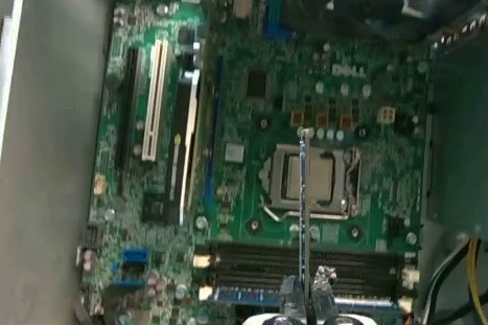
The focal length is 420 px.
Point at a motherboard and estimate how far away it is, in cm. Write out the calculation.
Pixel: (247, 87)
Opposite edges: (96, 156), (422, 174)
Apparent size = √((422 − 96)² + (174 − 156)²) = 326 px
Actual size ≈ 24.4 cm
Depth = focal length × actual size ÷ apparent size = 420 × 24.4 ÷ 326 = 31.4 cm
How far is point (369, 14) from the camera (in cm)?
23.0
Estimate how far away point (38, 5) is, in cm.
21.6
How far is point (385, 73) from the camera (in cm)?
32.2
